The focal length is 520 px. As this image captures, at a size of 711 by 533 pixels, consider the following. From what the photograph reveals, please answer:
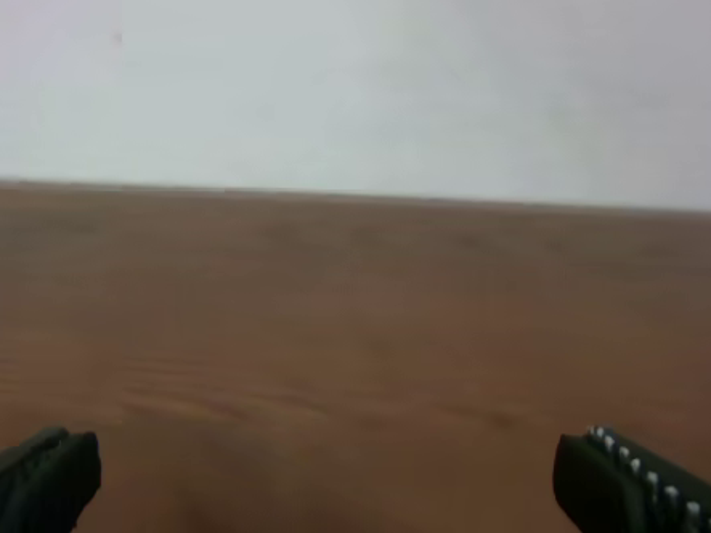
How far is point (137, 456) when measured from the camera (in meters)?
0.285

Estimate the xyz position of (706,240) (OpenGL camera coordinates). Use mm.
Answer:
(400, 30, -609)

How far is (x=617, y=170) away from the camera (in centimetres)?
63.2

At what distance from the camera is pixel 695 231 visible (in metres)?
0.625

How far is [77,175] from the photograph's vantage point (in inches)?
23.46

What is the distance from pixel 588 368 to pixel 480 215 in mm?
264

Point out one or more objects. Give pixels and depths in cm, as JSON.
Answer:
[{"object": "pale wall", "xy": [328, 81], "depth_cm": 56.2}]

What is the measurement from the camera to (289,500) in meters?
0.272

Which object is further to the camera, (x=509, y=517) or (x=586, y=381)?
(x=586, y=381)

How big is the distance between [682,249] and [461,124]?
10.93 inches

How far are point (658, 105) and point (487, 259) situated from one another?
0.281 m

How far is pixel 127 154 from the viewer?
0.587 metres

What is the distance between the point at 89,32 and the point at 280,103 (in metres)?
0.207

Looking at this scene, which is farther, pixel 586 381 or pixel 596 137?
pixel 596 137

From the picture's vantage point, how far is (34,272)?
1.419 ft

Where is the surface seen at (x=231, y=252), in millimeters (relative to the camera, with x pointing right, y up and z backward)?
(-118, 13, -491)

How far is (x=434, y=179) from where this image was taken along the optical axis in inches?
24.56

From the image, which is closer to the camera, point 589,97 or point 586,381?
point 586,381
